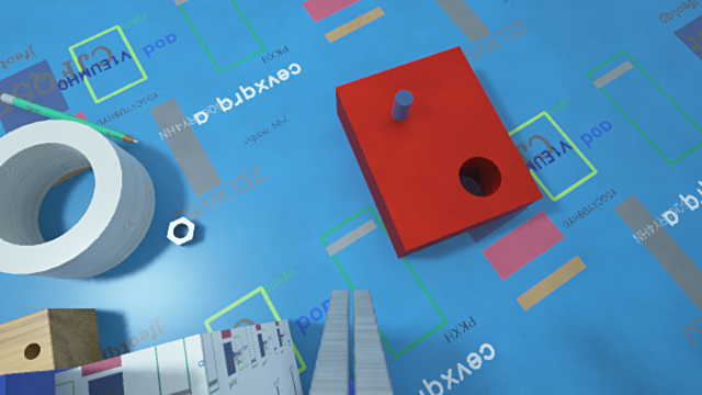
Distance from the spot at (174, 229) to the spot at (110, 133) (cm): 10.7 cm
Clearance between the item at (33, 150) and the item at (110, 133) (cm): 0.7 cm
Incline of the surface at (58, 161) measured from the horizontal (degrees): 90°
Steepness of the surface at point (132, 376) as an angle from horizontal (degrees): 0°
